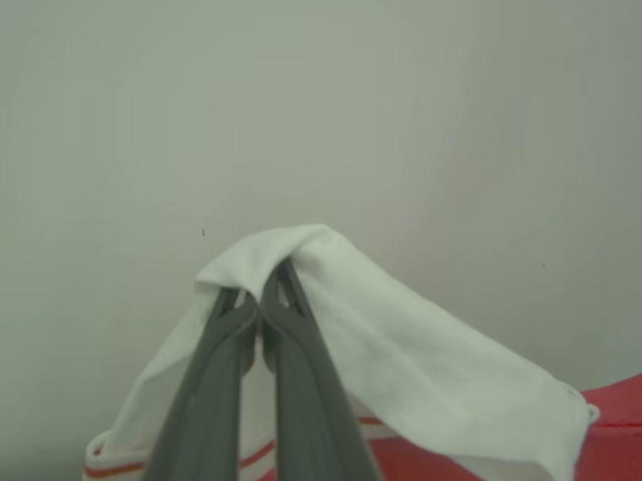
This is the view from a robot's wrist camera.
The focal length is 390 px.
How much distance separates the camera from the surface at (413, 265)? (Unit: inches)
around 20.2 inches
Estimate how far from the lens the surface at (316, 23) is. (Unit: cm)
around 35.1 centimeters
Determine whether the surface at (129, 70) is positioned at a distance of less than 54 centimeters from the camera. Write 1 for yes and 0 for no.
1
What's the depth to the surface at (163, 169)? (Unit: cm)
around 35.8 centimeters
